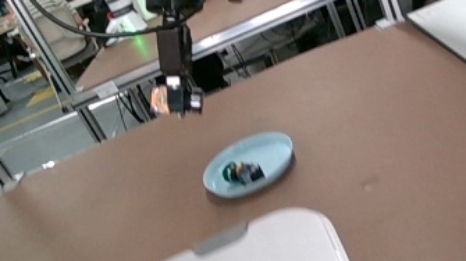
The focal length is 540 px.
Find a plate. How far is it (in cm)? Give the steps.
Location: (267, 149)
Opposite edges: (206, 187), (292, 144)
Apparent size = sqrt((292 - 206)**2 + (187 - 144)**2) = 96 px
Physical size ~ 18.1 cm
Depth = focal length * physical size / apparent size = 540 * 18.1 / 96 = 101.8 cm
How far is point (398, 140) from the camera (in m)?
0.94
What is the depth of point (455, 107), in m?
0.96
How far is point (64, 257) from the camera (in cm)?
101.3
